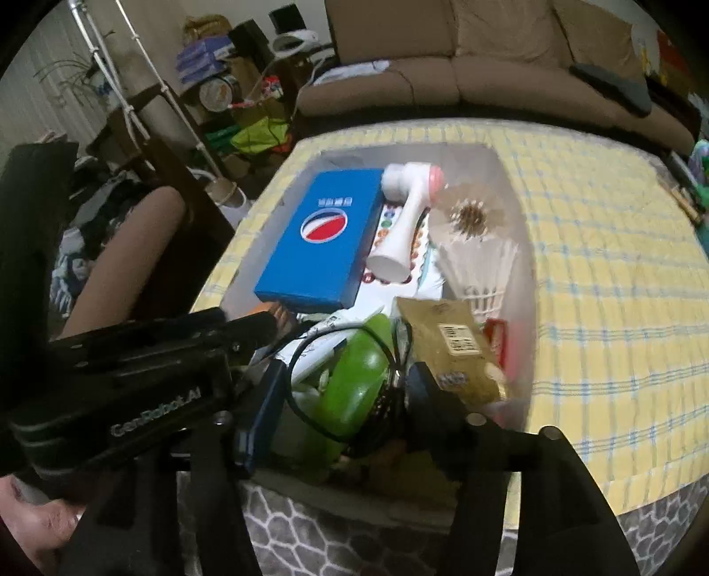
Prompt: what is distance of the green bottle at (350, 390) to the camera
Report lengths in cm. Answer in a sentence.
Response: The scene depth at the green bottle at (350, 390) is 15.2 cm.

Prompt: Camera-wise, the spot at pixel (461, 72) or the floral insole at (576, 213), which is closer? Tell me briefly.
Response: I don't see any floral insole in this image.

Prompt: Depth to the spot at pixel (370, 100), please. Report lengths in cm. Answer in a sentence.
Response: The camera's distance to the spot at pixel (370, 100) comes out to 76.1 cm.

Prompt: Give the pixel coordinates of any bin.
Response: (514, 248)

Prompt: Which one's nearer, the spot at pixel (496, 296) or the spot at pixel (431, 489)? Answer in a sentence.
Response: In the depth comparison of the spot at pixel (496, 296) and the spot at pixel (431, 489), the closer one is the spot at pixel (431, 489).

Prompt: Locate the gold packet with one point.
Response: (452, 341)

